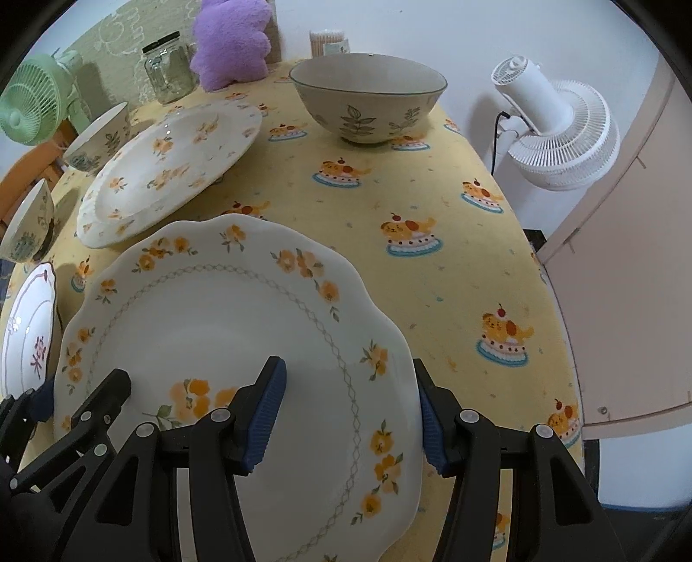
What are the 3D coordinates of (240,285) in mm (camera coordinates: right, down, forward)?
(-54, -6, 133)

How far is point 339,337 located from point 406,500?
7.4 centimetres

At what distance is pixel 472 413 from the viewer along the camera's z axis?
74 millimetres

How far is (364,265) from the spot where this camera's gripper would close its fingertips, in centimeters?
6.2

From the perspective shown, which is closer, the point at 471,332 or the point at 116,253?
the point at 471,332

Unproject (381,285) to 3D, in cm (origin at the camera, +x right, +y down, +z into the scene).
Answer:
(2.1, -0.6, 15.0)

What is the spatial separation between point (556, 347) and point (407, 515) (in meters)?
0.138

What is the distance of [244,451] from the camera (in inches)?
2.57

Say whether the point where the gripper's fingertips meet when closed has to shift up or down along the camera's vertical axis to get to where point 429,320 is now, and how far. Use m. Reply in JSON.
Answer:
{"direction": "up", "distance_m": 0.023}

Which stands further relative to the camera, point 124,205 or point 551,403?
point 124,205

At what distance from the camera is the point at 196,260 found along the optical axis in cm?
13.4

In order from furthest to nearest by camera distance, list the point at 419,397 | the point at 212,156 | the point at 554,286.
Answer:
the point at 554,286, the point at 212,156, the point at 419,397

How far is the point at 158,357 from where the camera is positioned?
0.124 metres

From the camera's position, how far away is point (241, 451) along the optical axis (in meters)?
0.065

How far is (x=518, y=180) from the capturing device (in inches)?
27.63

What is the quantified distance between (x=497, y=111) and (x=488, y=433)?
0.726m

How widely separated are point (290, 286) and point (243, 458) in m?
0.082

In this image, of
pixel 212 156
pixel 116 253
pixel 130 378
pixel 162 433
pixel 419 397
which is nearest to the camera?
pixel 162 433

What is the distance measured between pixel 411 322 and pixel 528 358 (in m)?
0.079

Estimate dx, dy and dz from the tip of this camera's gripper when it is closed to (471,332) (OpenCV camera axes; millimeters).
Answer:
(71, -16, 8)

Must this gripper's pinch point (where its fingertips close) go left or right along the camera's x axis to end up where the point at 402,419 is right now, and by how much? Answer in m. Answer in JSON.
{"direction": "right", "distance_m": 0.020}

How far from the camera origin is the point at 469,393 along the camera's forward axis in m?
0.124

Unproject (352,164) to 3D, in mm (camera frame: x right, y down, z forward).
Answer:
(7, -106, 196)

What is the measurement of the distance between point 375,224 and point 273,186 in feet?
0.274

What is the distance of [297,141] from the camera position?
8.33 inches

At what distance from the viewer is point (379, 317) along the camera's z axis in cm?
10.5

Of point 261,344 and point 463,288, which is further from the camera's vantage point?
point 463,288
